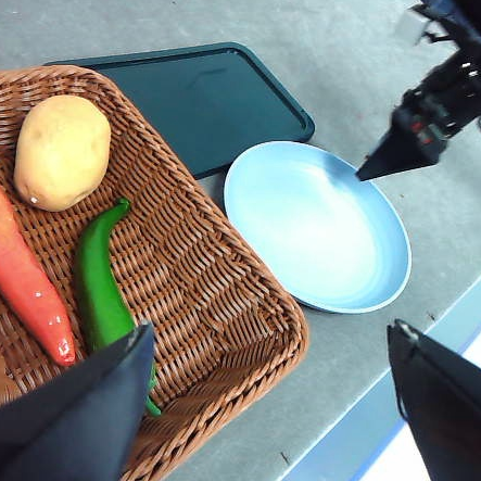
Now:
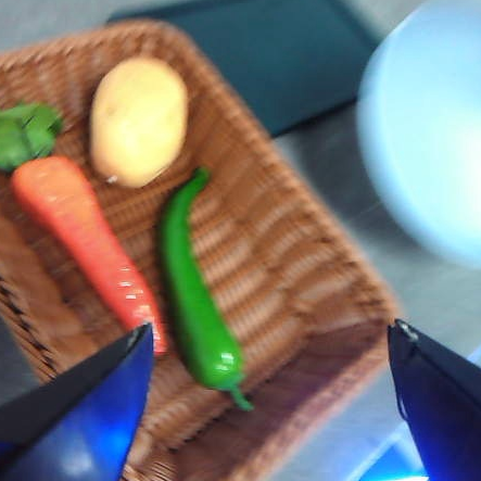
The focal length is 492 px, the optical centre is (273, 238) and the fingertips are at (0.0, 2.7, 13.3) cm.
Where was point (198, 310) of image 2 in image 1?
[114, 326]
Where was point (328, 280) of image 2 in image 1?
[241, 298]
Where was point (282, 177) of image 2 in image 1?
[199, 204]
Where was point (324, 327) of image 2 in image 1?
[237, 343]
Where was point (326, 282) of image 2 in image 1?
[240, 300]
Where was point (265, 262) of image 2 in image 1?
[183, 284]
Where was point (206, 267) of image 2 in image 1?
[124, 289]
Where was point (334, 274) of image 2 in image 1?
[247, 291]
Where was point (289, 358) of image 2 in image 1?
[202, 375]
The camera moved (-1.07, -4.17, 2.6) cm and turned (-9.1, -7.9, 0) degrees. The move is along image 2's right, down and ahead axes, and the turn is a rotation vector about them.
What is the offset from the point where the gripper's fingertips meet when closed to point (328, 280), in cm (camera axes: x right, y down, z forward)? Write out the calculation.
Same point in image 1: (241, 298)
Lens distortion: small
Without the rotation = (241, 298) rotated by (9.1, 7.9, 0) degrees = (309, 219)
Parallax in y = 219 - 280 = -61 px
Pixels from centre = 219 - 238 = -19 px
Depth = (focal length * move down - pixels from centre * move ahead) / parallax = (492 * (-4.17) - (-19) * 2.6) / (-61) = (-2051.64 - (-49.4)) / (-61) = -2002.24 / (-61) = 32.8 cm
Right of the camera = (x - centre x) * depth / focal length = (328 - 273) * 32.8 / 492 = 3.7 cm
Down from the camera = (y - centre y) * depth / focal length = (280 - 238) * 32.8 / 492 = 2.8 cm
Offset = (right, down, depth) - fingertips = (3.7, 2.8, 32.8) - (0.0, 2.7, 13.3) = (3.7, 0.1, 19.5) cm
Between the fingers? no
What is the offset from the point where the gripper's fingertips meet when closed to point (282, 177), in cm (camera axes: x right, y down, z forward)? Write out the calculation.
Same point in image 1: (199, 204)
Lens distortion: small
Without the rotation = (199, 204) rotated by (9.1, 7.9, 0) degrees = (267, 125)
Parallax in y = 125 - 177 = -52 px
Pixels from centre = 125 - 238 = -113 px
Depth = (focal length * move down - pixels from centre * move ahead) / parallax = (492 * (-4.17) - (-113) * 2.6) / (-52) = (-2051.64 - (-293.8)) / (-52) = -1757.84 / (-52) = 33.8 cm
Right of the camera = (x - centre x) * depth / focal length = (282 - 273) * 33.8 / 492 = 0.6 cm
Down from the camera = (y - centre y) * depth / focal length = (177 - 238) * 33.8 / 492 = -4.2 cm
Offset = (right, down, depth) - fingertips = (0.6, -4.2, 33.8) - (0.0, 2.7, 13.3) = (0.6, -6.9, 20.5) cm
Between the fingers? no
